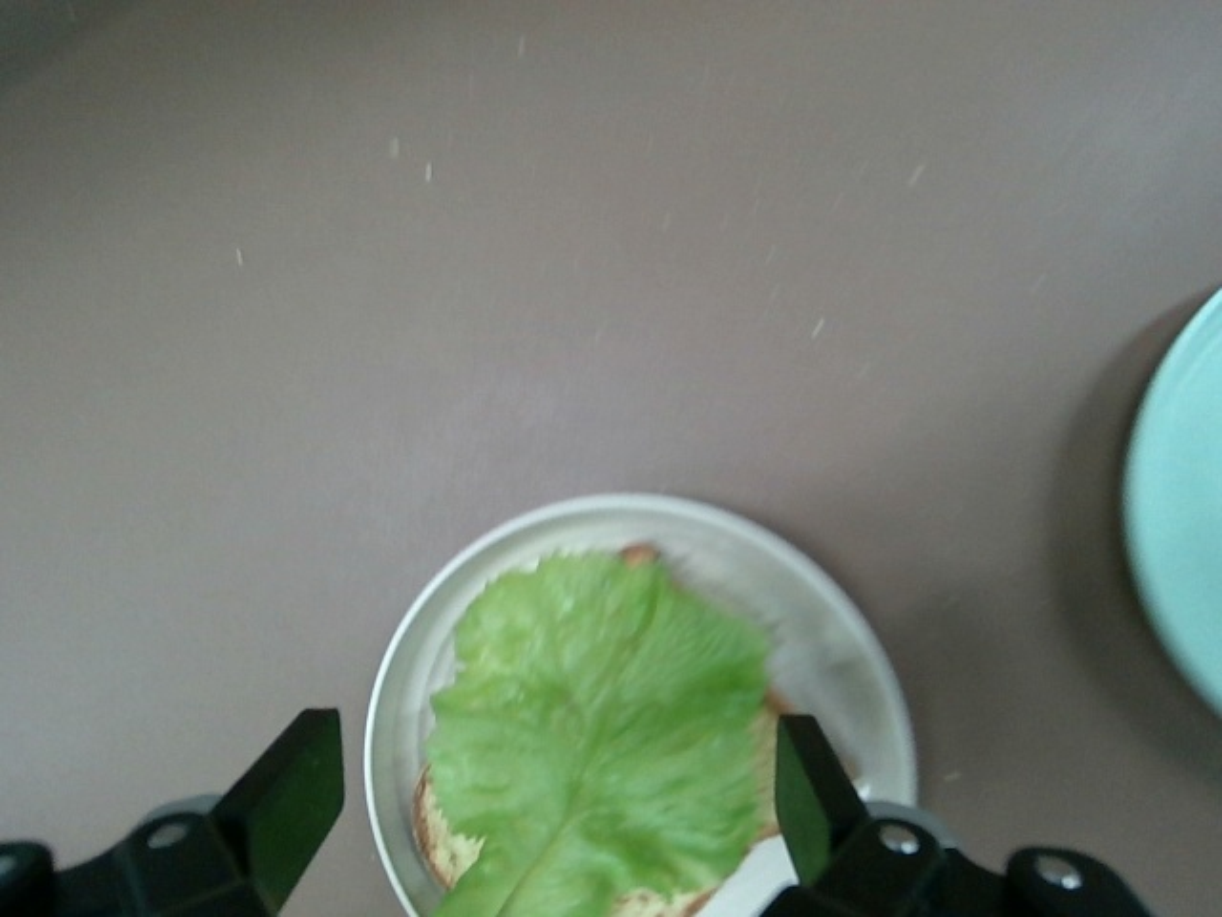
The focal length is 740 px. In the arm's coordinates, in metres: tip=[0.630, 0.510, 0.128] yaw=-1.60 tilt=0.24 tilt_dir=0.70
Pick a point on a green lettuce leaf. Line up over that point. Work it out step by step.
Green lettuce leaf: at (602, 717)
Where the gripper would land: (626, 648)
Offset right in the image ≈ -0.008 m
Offset up in the image ≈ -0.023 m
Image right, in the arm's axes = (cos(yaw), sin(yaw)) = (cos(-1.60), sin(-1.60)) = (-0.029, -1.000)
Image up, in the arm's axes = (-sin(yaw), cos(yaw)) = (1.000, -0.029)
Move = offset right * image right + offset up * image up = -0.008 * (-0.029, -1.000) + (-0.023) * (1.000, -0.029) = (-0.023, 0.009) m
Target = tip + move = (0.630, 0.510) + (-0.023, 0.009) = (0.607, 0.519) m
Distance to move = sqrt((-0.023)^2 + 0.009^2) = 0.025 m
Already lined up (within 0.02 m)? 0.025 >= 0.02, so no
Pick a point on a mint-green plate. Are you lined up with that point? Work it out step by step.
Mint-green plate: at (1182, 516)
Where the gripper would land: (626, 648)
Offset right in the image ≈ 0.191 m
Offset up in the image ≈ 0.043 m
Image right, in the arm's axes = (cos(yaw), sin(yaw)) = (cos(-1.60), sin(-1.60)) = (-0.029, -1.000)
Image up, in the arm's axes = (-sin(yaw), cos(yaw)) = (1.000, -0.029)
Move = offset right * image right + offset up * image up = 0.191 * (-0.029, -1.000) + 0.043 * (1.000, -0.029) = (0.037, -0.192) m
Target = tip + move = (0.630, 0.510) + (0.037, -0.192) = (0.667, 0.318) m
Distance to move = sqrt(0.037^2 + (-0.192)^2) = 0.196 m
Lined up (within 0.02 m)? 0.196 >= 0.02, so no
